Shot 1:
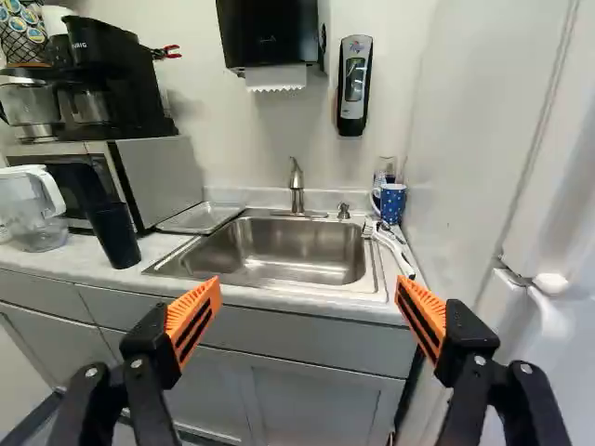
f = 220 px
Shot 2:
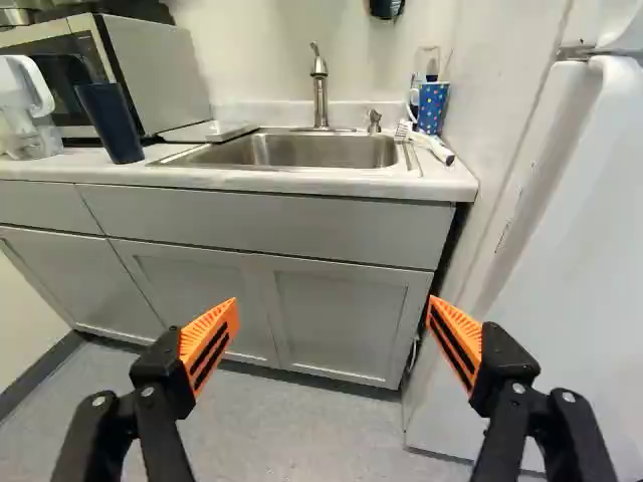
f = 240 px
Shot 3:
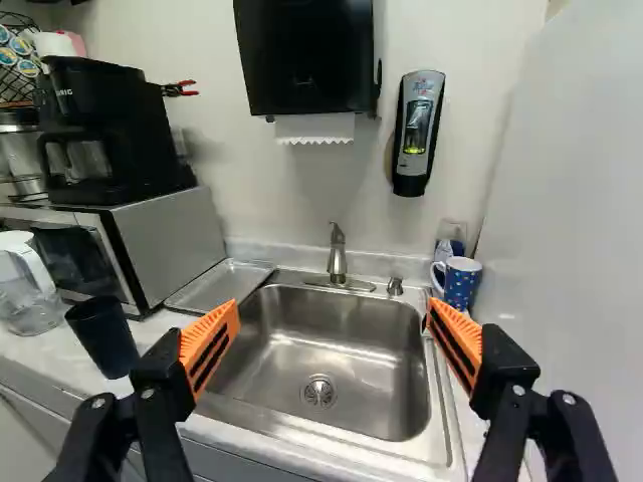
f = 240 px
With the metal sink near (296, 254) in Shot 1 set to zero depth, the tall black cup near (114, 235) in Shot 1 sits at -0.395 meters.
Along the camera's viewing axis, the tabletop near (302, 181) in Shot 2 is 0.474 meters out.
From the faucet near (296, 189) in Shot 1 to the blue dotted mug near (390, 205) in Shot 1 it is 0.377 meters.
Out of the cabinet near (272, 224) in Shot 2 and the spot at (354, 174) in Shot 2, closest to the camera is the spot at (354, 174) in Shot 2.
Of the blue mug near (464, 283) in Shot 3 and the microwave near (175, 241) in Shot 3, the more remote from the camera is the microwave.
